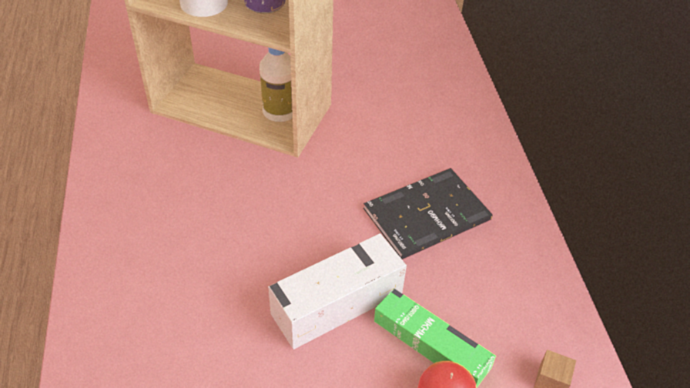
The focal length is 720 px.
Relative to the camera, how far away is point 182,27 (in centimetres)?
131.8

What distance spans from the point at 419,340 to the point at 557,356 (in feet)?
0.606

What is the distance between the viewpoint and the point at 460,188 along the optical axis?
1194 millimetres

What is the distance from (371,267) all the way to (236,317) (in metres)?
0.208

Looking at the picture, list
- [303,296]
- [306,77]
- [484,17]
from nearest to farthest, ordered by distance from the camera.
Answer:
1. [303,296]
2. [306,77]
3. [484,17]

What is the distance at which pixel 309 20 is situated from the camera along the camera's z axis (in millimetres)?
1100

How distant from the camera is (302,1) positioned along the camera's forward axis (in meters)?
1.049

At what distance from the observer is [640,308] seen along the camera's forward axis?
1511 millimetres

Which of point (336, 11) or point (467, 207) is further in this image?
point (336, 11)

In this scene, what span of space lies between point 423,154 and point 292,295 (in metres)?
0.413

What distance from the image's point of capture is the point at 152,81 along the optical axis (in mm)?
1278

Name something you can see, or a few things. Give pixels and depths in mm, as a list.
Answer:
- box [431,335]: 980 mm
- book [427,212]: 1157 mm
- bottle [276,85]: 1237 mm

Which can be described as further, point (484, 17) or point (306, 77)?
point (484, 17)

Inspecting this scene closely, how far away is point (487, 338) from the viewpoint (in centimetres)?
102.1

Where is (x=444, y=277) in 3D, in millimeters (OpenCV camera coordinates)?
(151, 126, 1089)

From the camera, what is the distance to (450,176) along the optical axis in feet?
3.978

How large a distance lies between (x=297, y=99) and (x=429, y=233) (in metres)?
0.300

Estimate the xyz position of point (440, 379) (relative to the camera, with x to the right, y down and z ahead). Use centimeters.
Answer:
(11.9, 23.2, 90.2)
